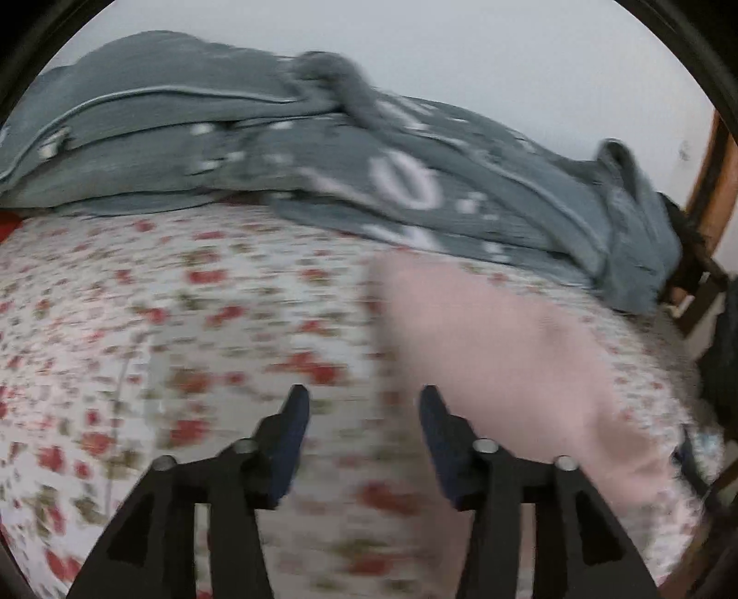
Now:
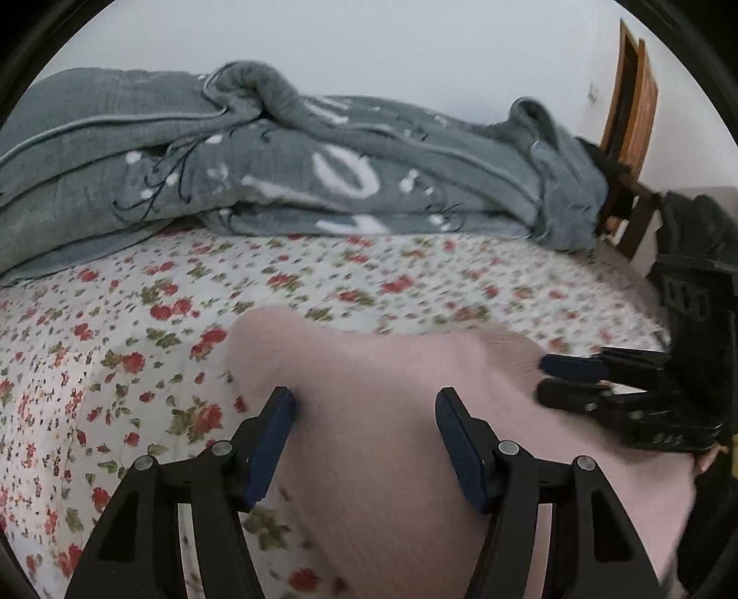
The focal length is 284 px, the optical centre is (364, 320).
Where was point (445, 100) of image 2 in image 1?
[534, 125]
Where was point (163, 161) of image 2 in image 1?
[230, 137]
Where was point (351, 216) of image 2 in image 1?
[403, 226]
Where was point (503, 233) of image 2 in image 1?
[562, 278]
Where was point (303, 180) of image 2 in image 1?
[361, 181]
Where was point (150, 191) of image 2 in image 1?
[213, 163]
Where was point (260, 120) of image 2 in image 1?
[333, 113]
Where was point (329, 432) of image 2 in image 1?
moved
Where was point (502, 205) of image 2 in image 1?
[566, 248]
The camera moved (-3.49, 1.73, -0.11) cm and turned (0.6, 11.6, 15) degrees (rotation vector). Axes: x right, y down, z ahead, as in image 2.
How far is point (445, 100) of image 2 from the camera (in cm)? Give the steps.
In image 1: (534, 125)
Lens distortion: too large to triangulate
Depth by eye ~ 59.0 cm
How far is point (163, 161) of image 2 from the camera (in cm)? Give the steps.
In image 1: (230, 137)
Lens distortion: too large to triangulate
Depth by eye ~ 22.3 cm
